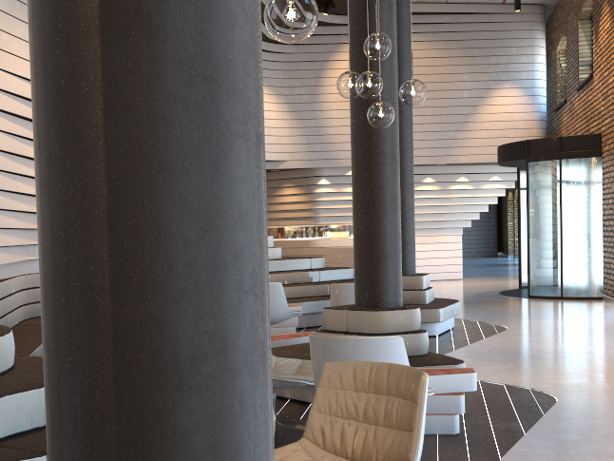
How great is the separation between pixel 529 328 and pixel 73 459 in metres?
10.1

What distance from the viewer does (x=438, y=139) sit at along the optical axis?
19.0 meters

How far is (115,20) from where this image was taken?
1.19m

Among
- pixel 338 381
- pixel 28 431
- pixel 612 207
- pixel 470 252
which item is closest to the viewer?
pixel 28 431

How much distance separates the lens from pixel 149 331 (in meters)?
1.19

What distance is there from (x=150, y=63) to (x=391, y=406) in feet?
8.26

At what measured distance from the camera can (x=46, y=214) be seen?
1.26m

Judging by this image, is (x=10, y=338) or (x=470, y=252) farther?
(x=470, y=252)

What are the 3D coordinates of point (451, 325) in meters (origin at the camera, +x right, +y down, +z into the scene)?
(1.85, 1.22, 10.85)

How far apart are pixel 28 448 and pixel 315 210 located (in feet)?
54.1

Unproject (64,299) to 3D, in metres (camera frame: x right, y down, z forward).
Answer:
(-0.36, 0.10, 1.23)

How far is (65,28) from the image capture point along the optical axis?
47.8 inches

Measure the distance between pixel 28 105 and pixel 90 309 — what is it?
752cm

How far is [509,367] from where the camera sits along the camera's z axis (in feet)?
25.8

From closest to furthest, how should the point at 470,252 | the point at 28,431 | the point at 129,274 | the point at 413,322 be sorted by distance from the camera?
the point at 129,274
the point at 28,431
the point at 413,322
the point at 470,252

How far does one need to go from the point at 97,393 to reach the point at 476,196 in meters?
19.7

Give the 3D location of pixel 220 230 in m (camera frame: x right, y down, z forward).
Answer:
(-0.13, 0.00, 1.24)

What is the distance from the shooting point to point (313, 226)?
20.0 meters

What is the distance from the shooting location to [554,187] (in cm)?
1470

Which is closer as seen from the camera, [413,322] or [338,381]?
[338,381]

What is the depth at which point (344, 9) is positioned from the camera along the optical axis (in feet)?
59.1

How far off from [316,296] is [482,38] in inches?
374
